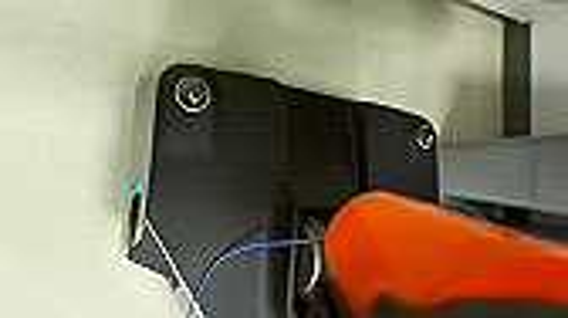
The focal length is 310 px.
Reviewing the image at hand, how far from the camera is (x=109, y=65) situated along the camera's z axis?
27.01 inches

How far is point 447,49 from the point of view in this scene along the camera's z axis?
123.8cm

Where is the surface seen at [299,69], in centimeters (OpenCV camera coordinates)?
(4.5, -26.7, 91.1)

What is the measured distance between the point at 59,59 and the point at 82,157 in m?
0.21

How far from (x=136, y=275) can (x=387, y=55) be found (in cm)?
101.4

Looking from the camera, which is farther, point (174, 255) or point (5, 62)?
point (5, 62)

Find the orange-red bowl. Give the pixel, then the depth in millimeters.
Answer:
(441, 248), 118 millimeters

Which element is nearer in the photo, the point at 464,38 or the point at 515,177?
the point at 515,177

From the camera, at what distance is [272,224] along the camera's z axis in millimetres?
508

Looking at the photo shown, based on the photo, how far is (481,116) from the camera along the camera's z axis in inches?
52.73

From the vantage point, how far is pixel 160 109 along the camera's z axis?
46.0cm

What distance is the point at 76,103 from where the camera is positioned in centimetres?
65.9

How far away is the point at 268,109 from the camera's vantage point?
0.54m

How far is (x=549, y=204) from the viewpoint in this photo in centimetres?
89.7

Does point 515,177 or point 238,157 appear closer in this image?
point 238,157

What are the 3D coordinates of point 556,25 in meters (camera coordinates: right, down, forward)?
(1.121, -0.552, 1.261)

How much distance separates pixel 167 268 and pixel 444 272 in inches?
16.98

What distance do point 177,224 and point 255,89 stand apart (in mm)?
255
